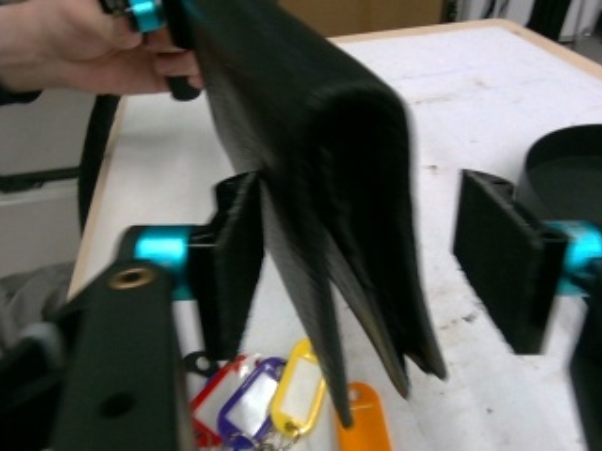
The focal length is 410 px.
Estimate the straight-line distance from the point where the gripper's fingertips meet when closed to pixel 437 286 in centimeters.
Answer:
14.3

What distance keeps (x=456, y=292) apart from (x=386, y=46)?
41.0cm

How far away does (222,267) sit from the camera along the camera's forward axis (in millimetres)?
76

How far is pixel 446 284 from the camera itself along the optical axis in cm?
23.6

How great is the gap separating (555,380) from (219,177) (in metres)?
0.262

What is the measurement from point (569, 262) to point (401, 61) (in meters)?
0.471

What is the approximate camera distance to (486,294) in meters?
0.093

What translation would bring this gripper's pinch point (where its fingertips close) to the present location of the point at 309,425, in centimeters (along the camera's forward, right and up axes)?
(6.9, -1.2, -8.2)

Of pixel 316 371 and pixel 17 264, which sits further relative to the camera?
pixel 17 264

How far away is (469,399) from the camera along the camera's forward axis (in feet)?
0.610

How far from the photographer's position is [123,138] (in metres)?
0.388

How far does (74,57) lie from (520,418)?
0.343 meters

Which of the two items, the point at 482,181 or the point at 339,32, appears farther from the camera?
the point at 339,32

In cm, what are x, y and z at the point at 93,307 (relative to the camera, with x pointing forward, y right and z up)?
(6.5, -3.2, -1.3)

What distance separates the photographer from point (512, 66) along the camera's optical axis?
464 millimetres

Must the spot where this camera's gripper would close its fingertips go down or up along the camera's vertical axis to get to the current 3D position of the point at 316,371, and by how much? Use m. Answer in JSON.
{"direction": "down", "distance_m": 0.065}

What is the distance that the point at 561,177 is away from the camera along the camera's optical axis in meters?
0.299

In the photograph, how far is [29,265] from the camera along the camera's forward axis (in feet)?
4.266

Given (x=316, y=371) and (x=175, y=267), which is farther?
(x=316, y=371)

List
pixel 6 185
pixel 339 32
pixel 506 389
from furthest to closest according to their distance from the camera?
pixel 339 32 > pixel 6 185 > pixel 506 389

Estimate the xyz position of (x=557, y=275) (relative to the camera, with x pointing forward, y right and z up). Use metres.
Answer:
(0.074, 0.049, -0.009)

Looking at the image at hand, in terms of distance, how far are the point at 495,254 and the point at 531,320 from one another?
16 mm

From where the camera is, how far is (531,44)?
1.689ft

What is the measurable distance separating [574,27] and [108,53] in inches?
93.80

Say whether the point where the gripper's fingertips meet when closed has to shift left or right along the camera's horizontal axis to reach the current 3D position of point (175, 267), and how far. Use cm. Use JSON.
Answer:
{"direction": "left", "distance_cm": 4.0}

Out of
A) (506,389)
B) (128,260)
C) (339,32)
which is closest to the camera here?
(128,260)

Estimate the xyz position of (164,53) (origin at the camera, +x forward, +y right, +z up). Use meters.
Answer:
(0.275, -0.090, 0.114)
